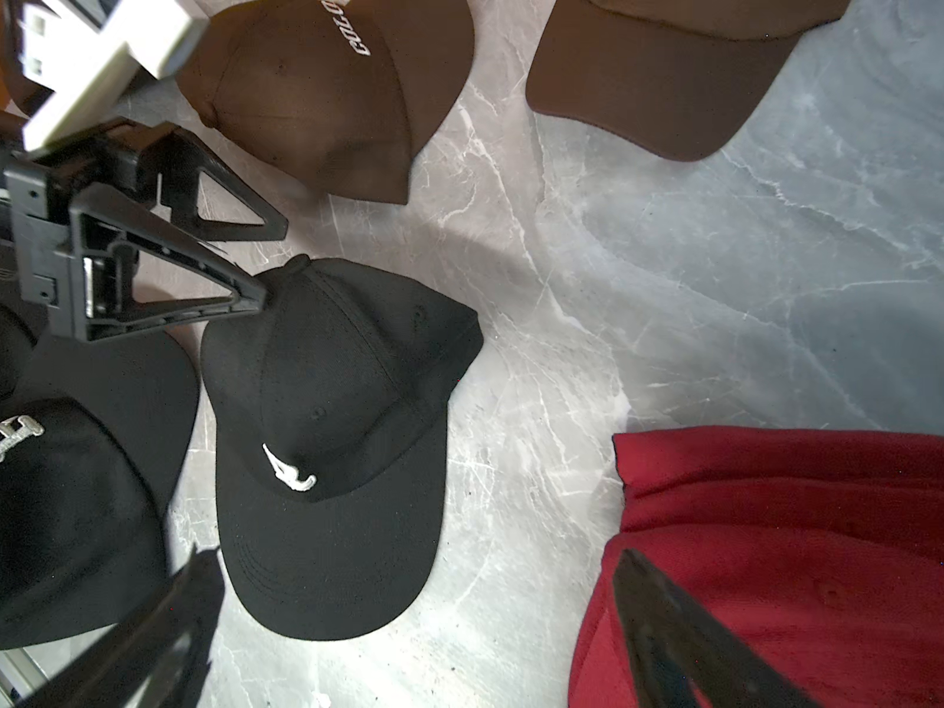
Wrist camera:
camera to the brown cap at (328,84) distance pls
Answer in a sentence.
From where the picture was taken, the brown cap at (328,84) is about 27.3cm away.
distance left right from fingers to the brown cap at (328,84)? Answer in a sentence.
The side-to-side move that centers the gripper on the brown cap at (328,84) is 6.3cm left.
How much up or down, in tool terms, separates the jaws' aim from the brown cap at (328,84)? Answer in a sentence.
The TCP, moving up or down in the tool frame to center on the brown cap at (328,84), needs to go 11.6cm up.
